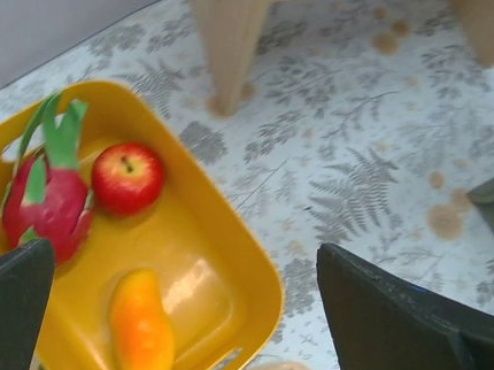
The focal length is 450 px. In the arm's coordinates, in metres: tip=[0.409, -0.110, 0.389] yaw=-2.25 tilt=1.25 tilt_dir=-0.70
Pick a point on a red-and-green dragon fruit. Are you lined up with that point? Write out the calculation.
Red-and-green dragon fruit: at (47, 194)
Going straight down, the gripper lands at: (164, 333)
Offset right in the picture ≈ -0.115 m
Offset up in the picture ≈ 0.120 m
Picture right, in the arm's axes = (cos(yaw), sin(yaw)) = (cos(-2.25), sin(-2.25)) = (-0.628, -0.778)
Picture up, in the arm's axes = (-sin(yaw), cos(yaw)) = (0.778, -0.628)
Move = offset right * picture right + offset up * picture up = -0.115 * (-0.628, -0.778) + 0.120 * (0.778, -0.628) = (0.166, 0.014) m
New position = tip + move = (0.409, -0.110) + (0.166, 0.014) = (0.575, -0.096) m
Length of the move = sqrt(0.166^2 + 0.014^2) = 0.167 m
Lined up (within 0.02 m)? 0.167 >= 0.02, so no
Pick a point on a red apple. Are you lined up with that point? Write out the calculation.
Red apple: at (128, 177)
Going straight down, the gripper lands at: (164, 333)
Offset right in the picture ≈ -0.042 m
Offset up in the picture ≈ 0.152 m
Picture right, in the arm's axes = (cos(yaw), sin(yaw)) = (cos(-2.25), sin(-2.25)) = (-0.628, -0.778)
Picture up, in the arm's axes = (-sin(yaw), cos(yaw)) = (0.778, -0.628)
Move = offset right * picture right + offset up * picture up = -0.042 * (-0.628, -0.778) + 0.152 * (0.778, -0.628) = (0.145, -0.063) m
New position = tip + move = (0.409, -0.110) + (0.145, -0.063) = (0.554, -0.173) m
Length of the move = sqrt(0.145^2 + (-0.063)^2) = 0.158 m
Lined up (within 0.02 m)? 0.158 >= 0.02, so no
